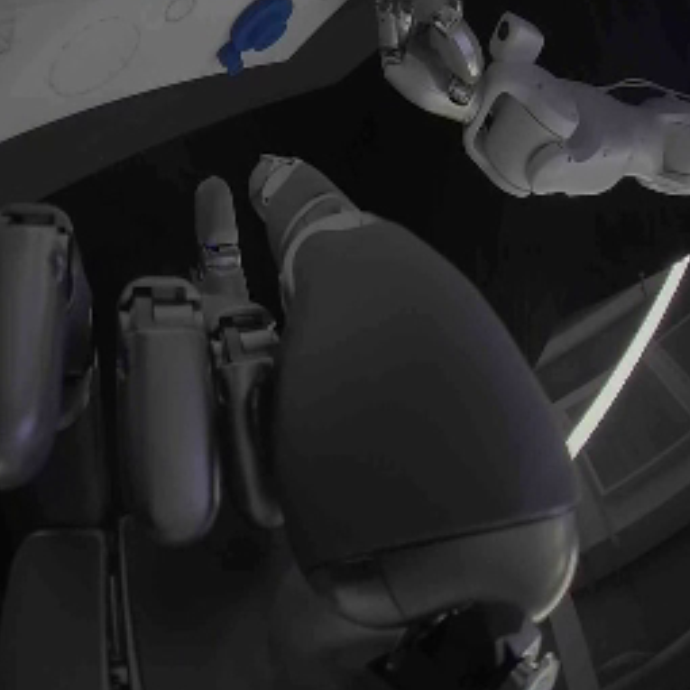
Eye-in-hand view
For the spot at pixel <334, 44> and the spot at pixel <193, 96>, whose distance to the camera is larger?

The spot at pixel <334, 44>.

Can you tell how far the spot at pixel <41, 123> is from the camera? No need to be exact.

7 inches.

Tell me the distance from the viewpoint to the spot at pixel <207, 50>. No need to be exact.

10 inches.

Between the spot at pixel <39, 39> and the spot at pixel <190, 20>, which is at greater depth?

The spot at pixel <190, 20>.

How far away from the viewer does the spot at pixel <334, 41> sit? No need to be exact.

18 inches.

How much is the distance from the spot at pixel <334, 44> to the spot at pixel <207, 50>? No need to be exact.

12 inches.

If you stretched a string from the spot at pixel <41, 123> straight to the spot at pixel <193, 96>, how long would it be? No need to be exact.

8 inches.

